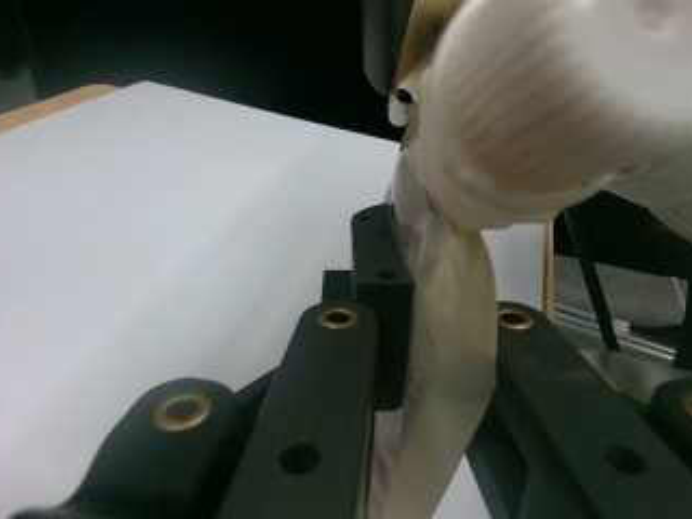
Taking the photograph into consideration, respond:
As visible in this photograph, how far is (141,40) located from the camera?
1219 millimetres

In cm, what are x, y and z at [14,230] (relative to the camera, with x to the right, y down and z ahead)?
(-23.6, -2.1, 34.1)

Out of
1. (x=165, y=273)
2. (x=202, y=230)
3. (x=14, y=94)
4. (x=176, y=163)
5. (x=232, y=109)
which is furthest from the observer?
(x=14, y=94)

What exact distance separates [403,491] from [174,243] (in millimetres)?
303

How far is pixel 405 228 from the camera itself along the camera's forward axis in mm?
89

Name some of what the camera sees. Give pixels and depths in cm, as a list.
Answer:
- ribbed cap [600, 87]: 4.9 cm

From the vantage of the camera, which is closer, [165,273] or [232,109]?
[165,273]

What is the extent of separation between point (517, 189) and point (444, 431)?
0.040 meters

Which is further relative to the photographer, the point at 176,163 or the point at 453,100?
the point at 176,163

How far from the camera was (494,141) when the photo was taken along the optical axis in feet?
0.199

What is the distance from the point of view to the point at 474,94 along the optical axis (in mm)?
60

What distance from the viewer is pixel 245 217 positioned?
38.6cm

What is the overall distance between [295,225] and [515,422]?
13.08 inches

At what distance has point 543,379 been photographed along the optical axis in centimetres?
6.4

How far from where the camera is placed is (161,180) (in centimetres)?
41.7

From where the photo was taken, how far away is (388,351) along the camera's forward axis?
3.27 inches

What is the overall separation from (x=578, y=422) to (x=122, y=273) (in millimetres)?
316

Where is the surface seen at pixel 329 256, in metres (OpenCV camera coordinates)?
(-0.012, -0.002, 0.359)
